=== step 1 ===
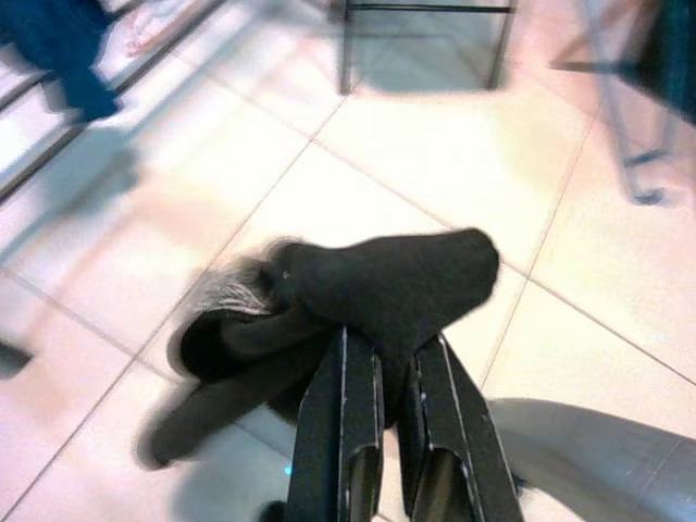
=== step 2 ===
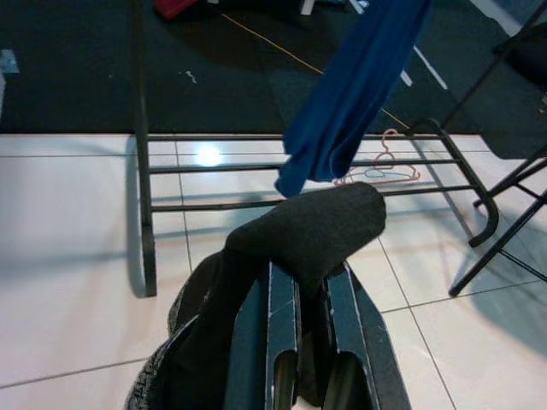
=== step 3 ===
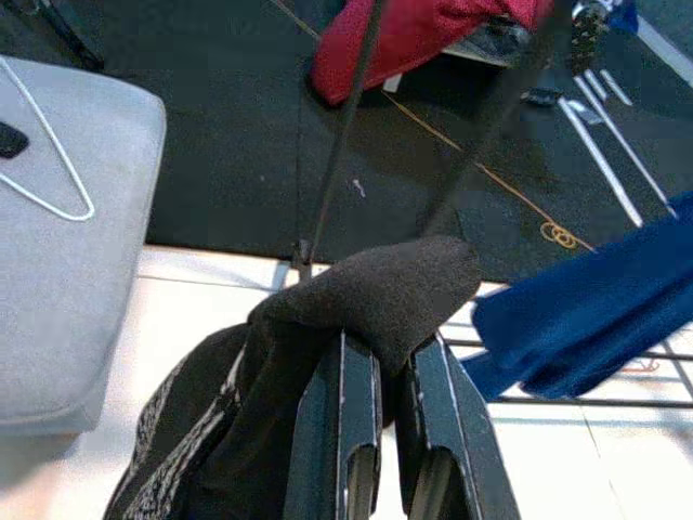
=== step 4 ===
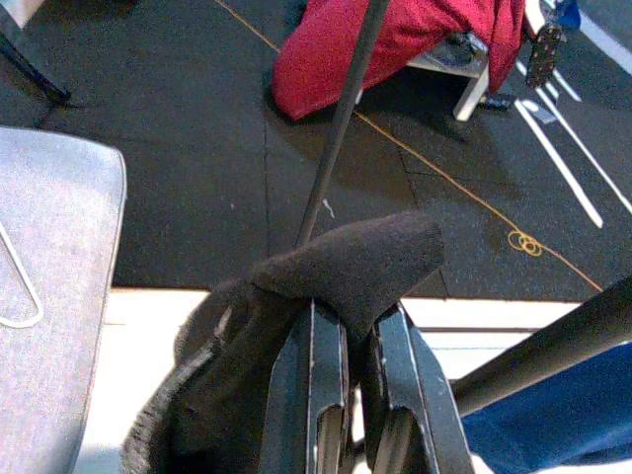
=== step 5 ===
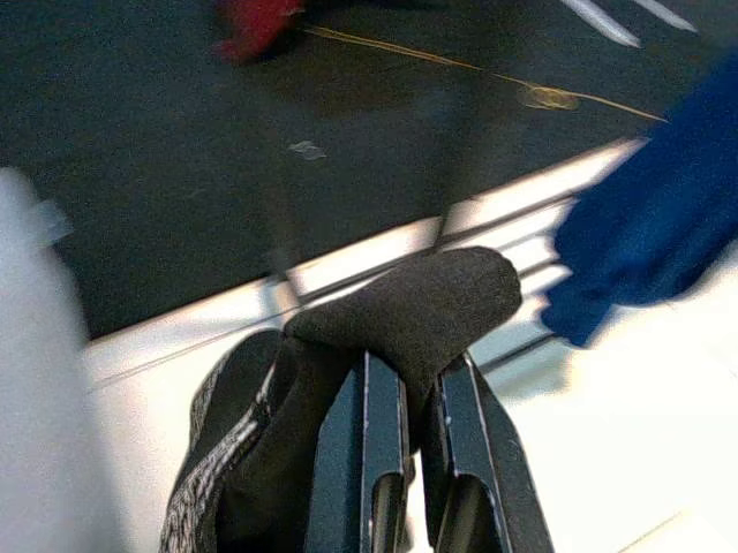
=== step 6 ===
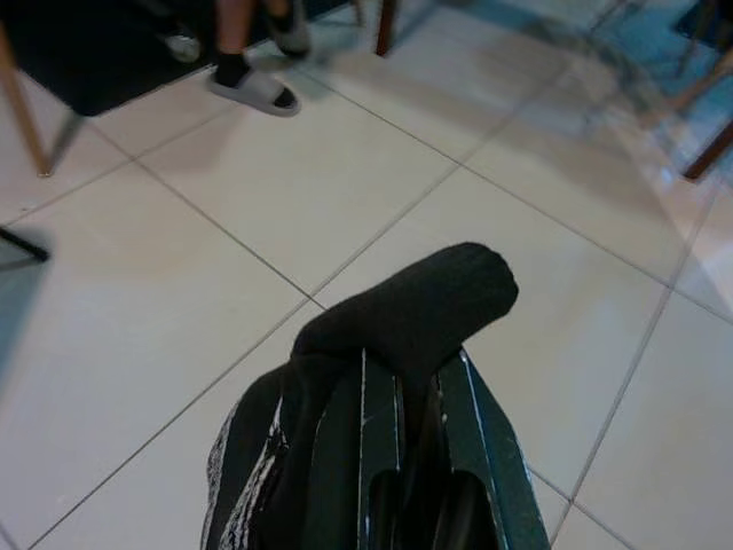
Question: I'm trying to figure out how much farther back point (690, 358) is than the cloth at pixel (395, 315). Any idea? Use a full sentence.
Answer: The difference in camera distance, point (690, 358) minus the cloth at pixel (395, 315), is 853 mm.

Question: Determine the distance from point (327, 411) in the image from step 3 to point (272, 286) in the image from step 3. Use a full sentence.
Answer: The distance of point (327, 411) in the image from step 3 from point (272, 286) in the image from step 3 is about 899 mm.

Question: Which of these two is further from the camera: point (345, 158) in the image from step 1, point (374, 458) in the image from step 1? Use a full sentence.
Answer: Between point (345, 158) in the image from step 1 and point (374, 458) in the image from step 1, the greater distance from the camera belongs to point (345, 158) in the image from step 1.

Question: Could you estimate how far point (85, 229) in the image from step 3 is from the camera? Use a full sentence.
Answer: Point (85, 229) in the image from step 3 has a depth from the camera of 510 mm.

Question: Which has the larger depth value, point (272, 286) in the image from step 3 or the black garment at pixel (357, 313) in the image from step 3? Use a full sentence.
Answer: Out of point (272, 286) in the image from step 3 and the black garment at pixel (357, 313) in the image from step 3, the one further from the camera is point (272, 286) in the image from step 3.

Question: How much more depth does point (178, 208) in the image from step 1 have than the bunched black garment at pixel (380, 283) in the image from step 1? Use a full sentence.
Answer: Point (178, 208) in the image from step 1 sits deeper in the scene than the bunched black garment at pixel (380, 283) in the image from step 1, by 770 mm.

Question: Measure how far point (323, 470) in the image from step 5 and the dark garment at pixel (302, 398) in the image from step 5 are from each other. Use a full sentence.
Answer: The estimated distance from the dark garment at pixel (302, 398) in the image from step 5 to point (323, 470) in the image from step 5 is 31 mm.

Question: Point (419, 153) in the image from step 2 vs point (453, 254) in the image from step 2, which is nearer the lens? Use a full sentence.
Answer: Weighing point (419, 153) in the image from step 2 against point (453, 254) in the image from step 2 for camera distance, the nearer is point (453, 254) in the image from step 2.

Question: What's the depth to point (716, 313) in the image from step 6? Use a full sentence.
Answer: Looking through the camera, point (716, 313) in the image from step 6 is about 1011 mm away.

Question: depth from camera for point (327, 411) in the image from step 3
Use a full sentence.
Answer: Seen from the camera, point (327, 411) in the image from step 3 lies at a depth of 70 mm.

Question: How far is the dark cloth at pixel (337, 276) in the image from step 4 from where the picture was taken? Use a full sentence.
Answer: In camera coordinates, the dark cloth at pixel (337, 276) in the image from step 4 has a depth of 85 mm.

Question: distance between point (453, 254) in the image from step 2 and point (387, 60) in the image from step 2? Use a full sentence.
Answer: The 3D distance between point (453, 254) in the image from step 2 and point (387, 60) in the image from step 2 comes to 724 mm.

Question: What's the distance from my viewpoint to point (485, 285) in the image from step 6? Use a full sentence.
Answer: From where the picture was taken, point (485, 285) in the image from step 6 is about 91 mm away.

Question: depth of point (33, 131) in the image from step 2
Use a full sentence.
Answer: The camera's distance to point (33, 131) in the image from step 2 comes out to 935 mm.

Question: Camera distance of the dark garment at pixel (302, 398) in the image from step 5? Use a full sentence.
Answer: The range from the camera to the dark garment at pixel (302, 398) in the image from step 5 is 97 mm.

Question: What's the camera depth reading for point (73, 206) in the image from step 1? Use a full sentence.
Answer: The camera's distance to point (73, 206) in the image from step 1 comes out to 820 mm.

